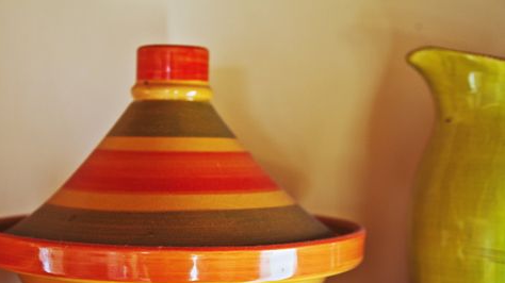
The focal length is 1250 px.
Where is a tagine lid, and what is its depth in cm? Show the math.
Pixel: (169, 172)
Edges: (16, 223), (332, 233)
Size in the image = sqrt((332 - 16)^2 + (233 - 223)^2) = 316 px
Real size ≈ 23.0 cm
Depth = focal length * real size / size in the image = 1250 * 23.0 / 316 = 91.0 cm
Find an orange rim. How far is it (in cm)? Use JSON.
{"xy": [173, 257], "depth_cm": 82.4}
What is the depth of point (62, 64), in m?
1.080
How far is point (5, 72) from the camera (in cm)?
107.8
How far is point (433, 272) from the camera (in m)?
0.953
